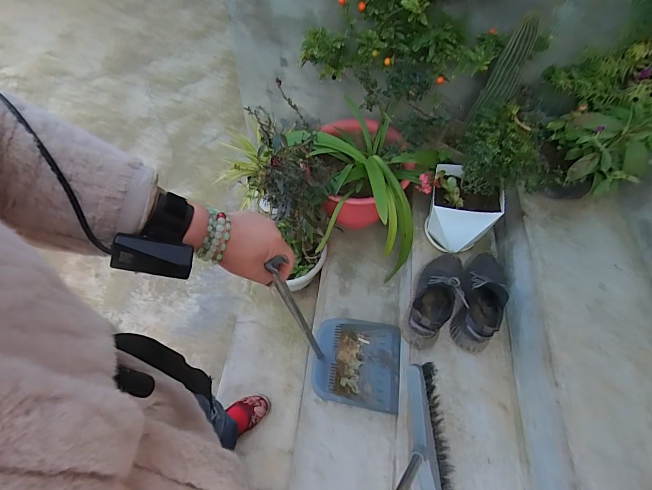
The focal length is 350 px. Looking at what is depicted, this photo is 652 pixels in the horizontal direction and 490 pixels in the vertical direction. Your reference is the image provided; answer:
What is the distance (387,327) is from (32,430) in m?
0.965

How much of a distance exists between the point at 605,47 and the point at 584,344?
757mm

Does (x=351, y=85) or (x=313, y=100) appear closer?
(x=351, y=85)

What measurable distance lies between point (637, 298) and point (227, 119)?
2105mm

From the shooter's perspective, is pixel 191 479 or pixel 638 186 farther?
pixel 638 186

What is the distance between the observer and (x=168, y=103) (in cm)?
229.1

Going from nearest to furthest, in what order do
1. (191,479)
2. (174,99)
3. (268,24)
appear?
(191,479)
(268,24)
(174,99)

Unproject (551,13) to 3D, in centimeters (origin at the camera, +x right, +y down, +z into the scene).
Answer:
(56.0, -57.5, 86.0)

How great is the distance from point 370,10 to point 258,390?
3.881ft

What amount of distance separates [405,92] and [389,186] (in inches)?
9.93

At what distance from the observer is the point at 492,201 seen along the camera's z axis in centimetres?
89.5

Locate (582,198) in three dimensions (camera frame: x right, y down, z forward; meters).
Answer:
(0.678, -0.122, 0.917)

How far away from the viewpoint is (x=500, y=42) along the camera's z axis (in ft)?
2.938

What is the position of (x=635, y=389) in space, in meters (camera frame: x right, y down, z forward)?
(0.601, 0.280, 0.674)

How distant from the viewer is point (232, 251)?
39.0 cm

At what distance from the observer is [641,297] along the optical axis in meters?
0.774

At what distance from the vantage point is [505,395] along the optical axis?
0.845 m

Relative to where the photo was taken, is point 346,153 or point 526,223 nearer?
point 526,223

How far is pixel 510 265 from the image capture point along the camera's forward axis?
94.0 cm

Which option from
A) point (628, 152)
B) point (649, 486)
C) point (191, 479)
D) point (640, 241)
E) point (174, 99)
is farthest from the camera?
point (174, 99)

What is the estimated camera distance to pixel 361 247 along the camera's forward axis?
1.234 m

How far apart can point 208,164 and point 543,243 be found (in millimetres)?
1695

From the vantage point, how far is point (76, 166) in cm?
30.9
